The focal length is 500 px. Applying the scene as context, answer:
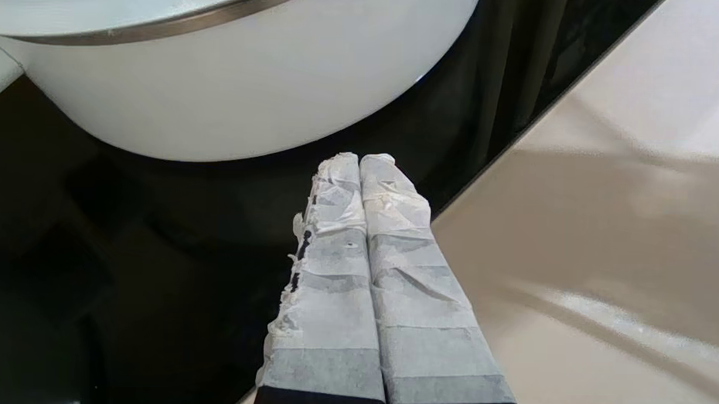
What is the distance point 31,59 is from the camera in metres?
0.222

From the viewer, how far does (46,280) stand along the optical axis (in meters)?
0.269

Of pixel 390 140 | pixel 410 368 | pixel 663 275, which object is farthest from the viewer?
pixel 390 140

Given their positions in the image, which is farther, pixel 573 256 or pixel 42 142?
pixel 42 142

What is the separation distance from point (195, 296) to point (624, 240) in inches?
8.40

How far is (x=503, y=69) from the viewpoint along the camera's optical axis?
30.2cm

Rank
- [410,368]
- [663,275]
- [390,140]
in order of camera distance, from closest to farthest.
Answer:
[410,368] → [663,275] → [390,140]

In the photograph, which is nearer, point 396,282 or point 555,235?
point 396,282

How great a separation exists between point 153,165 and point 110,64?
0.317ft

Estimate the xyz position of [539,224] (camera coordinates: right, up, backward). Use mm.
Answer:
(88, -11, -257)

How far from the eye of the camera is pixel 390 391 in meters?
0.075

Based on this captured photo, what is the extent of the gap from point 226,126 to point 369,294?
7.24 inches

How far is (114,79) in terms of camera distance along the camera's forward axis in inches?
8.58

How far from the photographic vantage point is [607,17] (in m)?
0.311

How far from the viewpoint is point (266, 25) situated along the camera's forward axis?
0.204m

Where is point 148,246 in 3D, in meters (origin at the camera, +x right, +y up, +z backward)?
(-0.118, -0.025, -0.272)

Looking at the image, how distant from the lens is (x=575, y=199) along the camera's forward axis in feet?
0.856

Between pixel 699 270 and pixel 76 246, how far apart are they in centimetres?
31.8

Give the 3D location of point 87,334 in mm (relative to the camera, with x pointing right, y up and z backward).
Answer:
(-143, -70, -252)

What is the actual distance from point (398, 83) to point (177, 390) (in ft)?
0.636

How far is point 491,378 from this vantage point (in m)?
0.078

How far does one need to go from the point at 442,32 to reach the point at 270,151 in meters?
0.113

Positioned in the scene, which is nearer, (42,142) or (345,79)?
(345,79)
